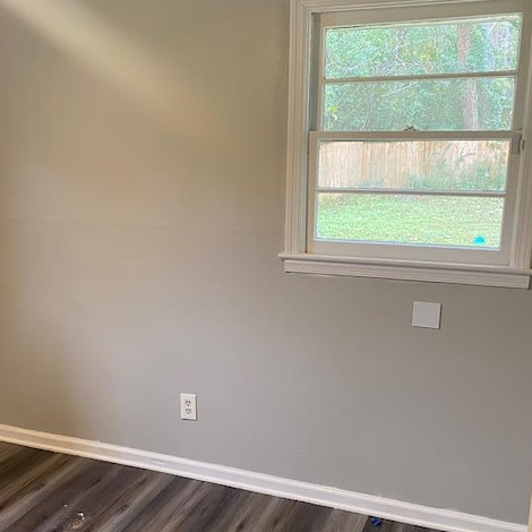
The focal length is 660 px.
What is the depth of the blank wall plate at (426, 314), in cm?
261.3
